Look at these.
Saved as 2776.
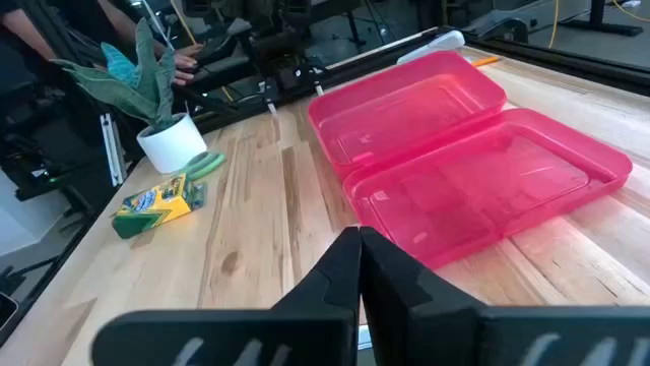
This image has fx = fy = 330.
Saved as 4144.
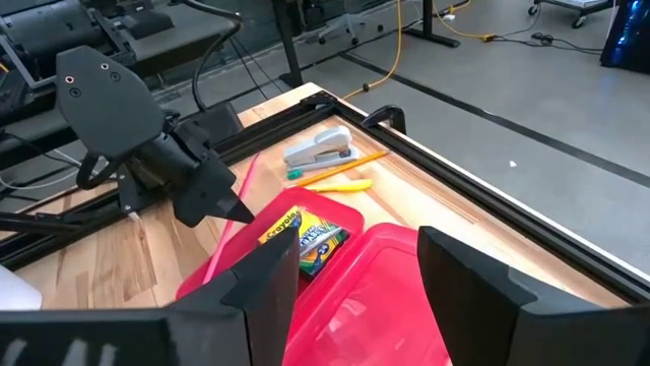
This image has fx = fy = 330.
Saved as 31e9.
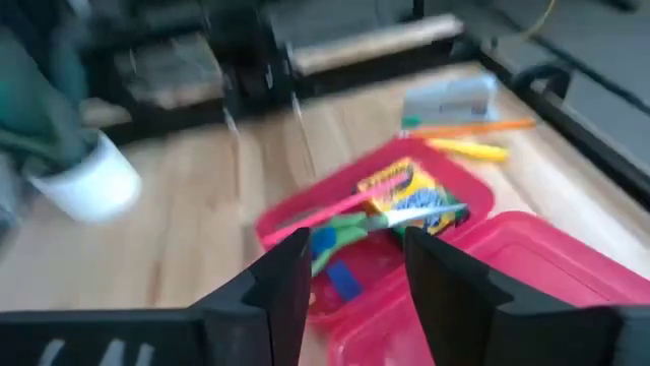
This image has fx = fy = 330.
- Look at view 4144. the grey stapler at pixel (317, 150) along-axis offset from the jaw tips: 43cm
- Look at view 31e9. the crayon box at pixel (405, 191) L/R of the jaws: right
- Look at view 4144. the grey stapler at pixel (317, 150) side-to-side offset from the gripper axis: left 3cm
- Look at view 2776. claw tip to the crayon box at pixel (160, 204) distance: 39cm
